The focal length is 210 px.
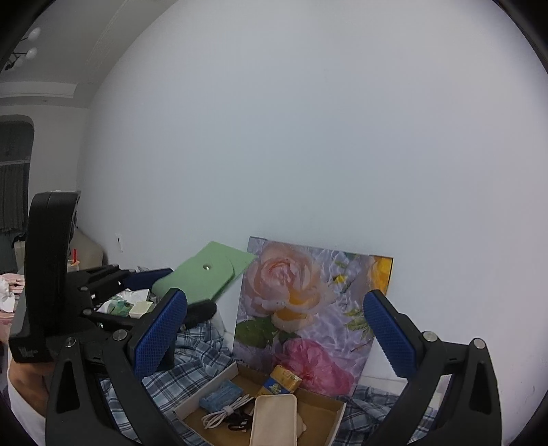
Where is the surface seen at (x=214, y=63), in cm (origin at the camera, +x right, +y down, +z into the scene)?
(-18.3, -51.2, 48.5)

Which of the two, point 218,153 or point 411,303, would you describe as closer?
point 411,303

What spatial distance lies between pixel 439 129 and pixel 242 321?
1.859ft

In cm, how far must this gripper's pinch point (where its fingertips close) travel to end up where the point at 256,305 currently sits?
32.6

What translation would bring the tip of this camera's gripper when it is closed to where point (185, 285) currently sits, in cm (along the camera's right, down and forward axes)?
(-8.5, 1.7, 5.3)

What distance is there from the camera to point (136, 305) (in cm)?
45.7

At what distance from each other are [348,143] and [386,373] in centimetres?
49.1

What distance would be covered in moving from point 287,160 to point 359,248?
0.224m

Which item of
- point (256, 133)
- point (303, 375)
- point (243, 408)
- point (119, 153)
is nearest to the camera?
point (243, 408)

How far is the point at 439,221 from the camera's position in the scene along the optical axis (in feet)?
0.932

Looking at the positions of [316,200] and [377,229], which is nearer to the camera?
[377,229]

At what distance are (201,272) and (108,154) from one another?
4.219 feet

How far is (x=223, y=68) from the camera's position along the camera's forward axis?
1.548 ft

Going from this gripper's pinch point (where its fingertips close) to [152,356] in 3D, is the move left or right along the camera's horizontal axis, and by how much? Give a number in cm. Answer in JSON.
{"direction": "left", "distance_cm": 5.1}

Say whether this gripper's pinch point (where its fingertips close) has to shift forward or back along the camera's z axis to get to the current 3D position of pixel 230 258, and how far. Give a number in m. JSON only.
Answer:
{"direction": "forward", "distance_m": 0.080}

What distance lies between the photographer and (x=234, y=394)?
0.295 m

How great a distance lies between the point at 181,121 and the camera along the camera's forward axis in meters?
0.567

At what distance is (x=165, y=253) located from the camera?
2.126ft

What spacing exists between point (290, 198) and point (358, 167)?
0.147 metres

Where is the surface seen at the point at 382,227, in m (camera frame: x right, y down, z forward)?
(0.192, -0.004, 0.337)

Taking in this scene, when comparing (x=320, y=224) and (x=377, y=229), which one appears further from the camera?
(x=320, y=224)

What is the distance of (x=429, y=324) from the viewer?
296 millimetres

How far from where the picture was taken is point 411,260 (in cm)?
31.4

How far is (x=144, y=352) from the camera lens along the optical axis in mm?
59

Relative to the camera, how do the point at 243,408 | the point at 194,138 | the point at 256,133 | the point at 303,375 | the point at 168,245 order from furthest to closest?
the point at 168,245
the point at 194,138
the point at 256,133
the point at 303,375
the point at 243,408

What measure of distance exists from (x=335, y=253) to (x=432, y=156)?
25.6 cm

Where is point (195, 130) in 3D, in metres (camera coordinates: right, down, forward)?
(-0.231, -0.289, 0.539)
